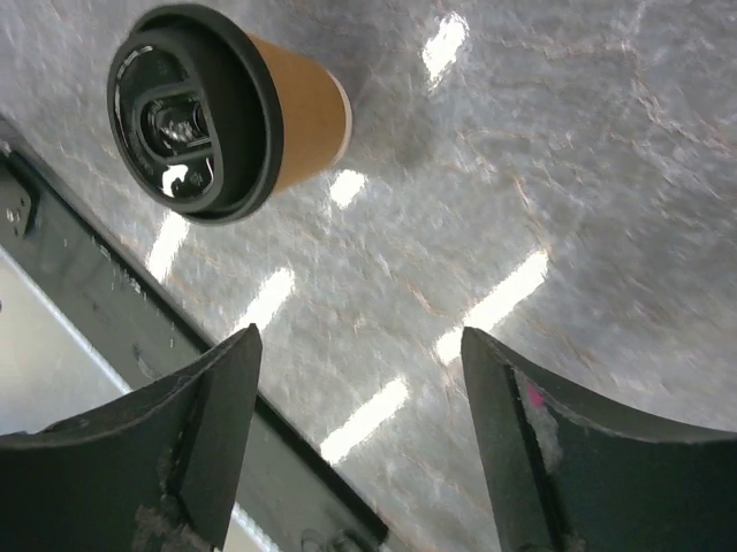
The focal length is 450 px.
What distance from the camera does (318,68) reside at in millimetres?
233

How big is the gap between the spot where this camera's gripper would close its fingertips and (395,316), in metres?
0.14

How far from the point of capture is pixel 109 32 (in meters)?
0.32

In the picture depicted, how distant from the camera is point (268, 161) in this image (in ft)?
0.58

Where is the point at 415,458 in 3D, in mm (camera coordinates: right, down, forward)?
(35, 129, 320)

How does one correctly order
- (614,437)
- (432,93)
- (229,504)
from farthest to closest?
1. (432,93)
2. (229,504)
3. (614,437)

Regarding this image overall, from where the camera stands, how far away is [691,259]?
0.682 feet

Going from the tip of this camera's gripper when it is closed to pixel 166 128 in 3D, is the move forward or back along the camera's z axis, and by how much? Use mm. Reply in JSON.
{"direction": "forward", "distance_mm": 37}

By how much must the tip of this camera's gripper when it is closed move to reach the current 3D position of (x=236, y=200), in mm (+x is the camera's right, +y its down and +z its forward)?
(-52, -53, 39)

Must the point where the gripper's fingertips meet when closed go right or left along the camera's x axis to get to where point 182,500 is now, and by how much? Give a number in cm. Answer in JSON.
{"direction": "left", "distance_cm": 3.4}

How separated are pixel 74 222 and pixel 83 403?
22.1 centimetres

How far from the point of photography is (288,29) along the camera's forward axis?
0.847ft

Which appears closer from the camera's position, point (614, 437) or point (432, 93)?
point (614, 437)

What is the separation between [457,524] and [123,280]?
34.3cm

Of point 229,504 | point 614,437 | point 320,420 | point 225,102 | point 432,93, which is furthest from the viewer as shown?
point 320,420

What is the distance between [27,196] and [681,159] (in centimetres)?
50.2

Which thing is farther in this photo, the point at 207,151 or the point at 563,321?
the point at 563,321

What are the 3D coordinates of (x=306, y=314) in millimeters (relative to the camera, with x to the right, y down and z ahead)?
(-42, 27, 320)

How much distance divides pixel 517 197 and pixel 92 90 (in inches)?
12.83

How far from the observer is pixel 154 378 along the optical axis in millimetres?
424

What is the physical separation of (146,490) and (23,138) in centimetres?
45.6

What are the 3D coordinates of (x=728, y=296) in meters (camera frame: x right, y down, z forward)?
(0.168, 0.009, 0.206)

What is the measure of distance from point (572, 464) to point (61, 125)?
0.45 meters

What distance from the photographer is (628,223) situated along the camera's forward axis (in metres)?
0.21

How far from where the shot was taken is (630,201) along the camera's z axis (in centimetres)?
21.1

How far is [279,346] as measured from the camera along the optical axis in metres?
0.34
